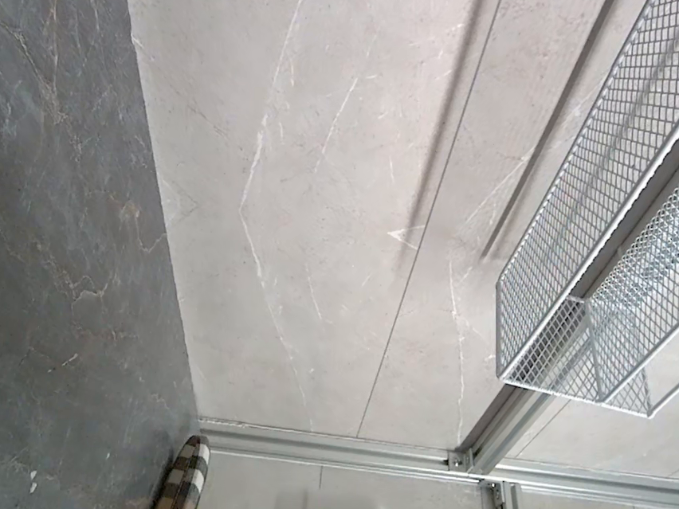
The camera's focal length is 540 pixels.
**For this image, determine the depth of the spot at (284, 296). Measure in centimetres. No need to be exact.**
57 centimetres.

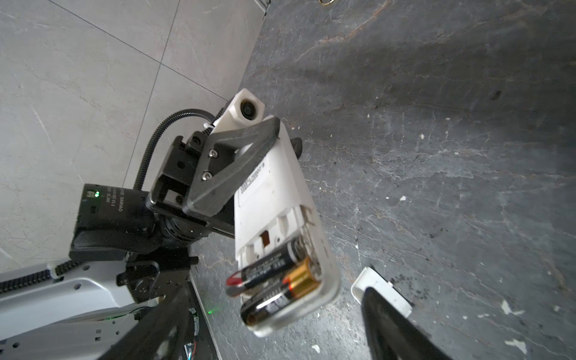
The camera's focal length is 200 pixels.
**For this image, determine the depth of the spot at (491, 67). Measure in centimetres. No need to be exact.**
20 centimetres.

